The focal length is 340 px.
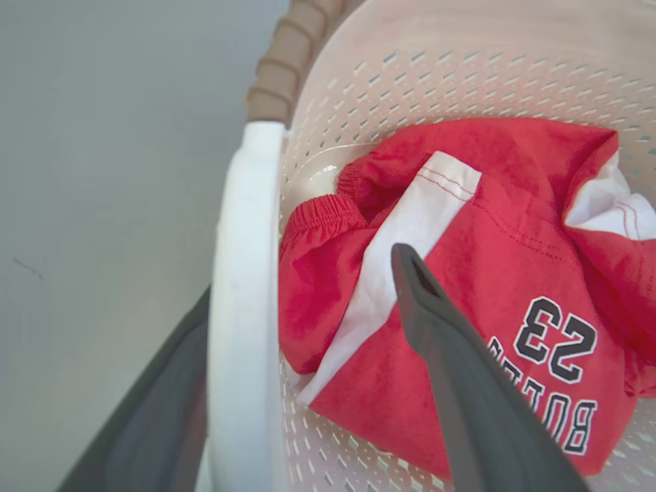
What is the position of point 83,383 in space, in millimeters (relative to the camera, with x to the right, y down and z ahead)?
(-158, 89, 209)

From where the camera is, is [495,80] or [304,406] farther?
[304,406]

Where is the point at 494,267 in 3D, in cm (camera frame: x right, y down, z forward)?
(7.4, 1.0, 15.3)

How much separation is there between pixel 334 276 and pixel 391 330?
0.035m

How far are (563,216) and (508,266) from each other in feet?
0.124

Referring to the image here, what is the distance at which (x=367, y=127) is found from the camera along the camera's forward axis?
0.163 metres

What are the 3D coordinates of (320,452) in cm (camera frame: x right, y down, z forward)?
(-0.4, 10.1, 16.5)

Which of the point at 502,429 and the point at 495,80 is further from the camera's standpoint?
the point at 495,80

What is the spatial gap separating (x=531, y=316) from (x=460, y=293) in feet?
0.107

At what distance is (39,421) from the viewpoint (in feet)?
0.670

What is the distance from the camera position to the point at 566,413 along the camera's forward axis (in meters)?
0.142

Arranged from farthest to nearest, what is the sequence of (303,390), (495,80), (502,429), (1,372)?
(1,372)
(303,390)
(495,80)
(502,429)

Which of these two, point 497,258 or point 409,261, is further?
point 497,258

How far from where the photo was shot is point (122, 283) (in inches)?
8.45

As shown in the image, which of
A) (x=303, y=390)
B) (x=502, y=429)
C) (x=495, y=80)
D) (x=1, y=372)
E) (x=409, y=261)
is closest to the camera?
(x=502, y=429)

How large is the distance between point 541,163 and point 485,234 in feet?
0.165

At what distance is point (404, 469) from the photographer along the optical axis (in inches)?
6.66

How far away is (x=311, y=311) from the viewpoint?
0.162m

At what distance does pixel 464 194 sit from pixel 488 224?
17 mm

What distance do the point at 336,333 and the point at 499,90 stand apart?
0.134 metres

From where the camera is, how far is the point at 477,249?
0.503 ft

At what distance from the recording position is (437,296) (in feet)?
0.277

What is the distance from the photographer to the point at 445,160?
6.30 inches
